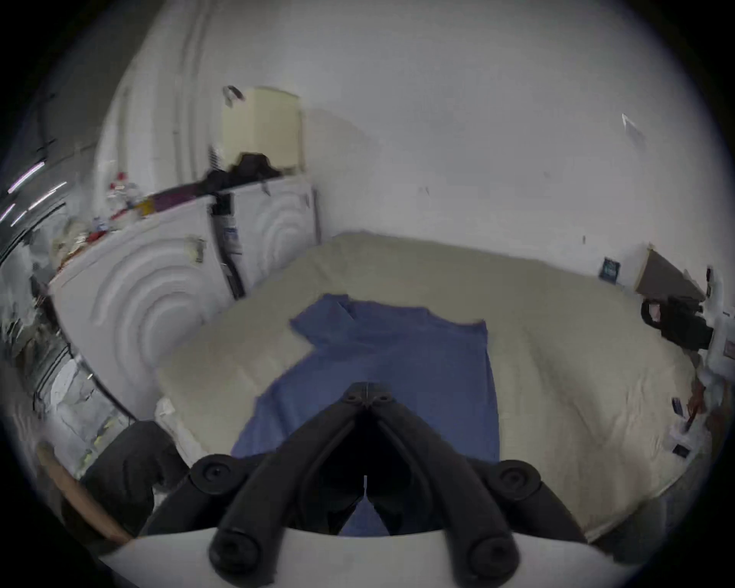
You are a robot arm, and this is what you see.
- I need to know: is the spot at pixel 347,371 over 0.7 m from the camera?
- no
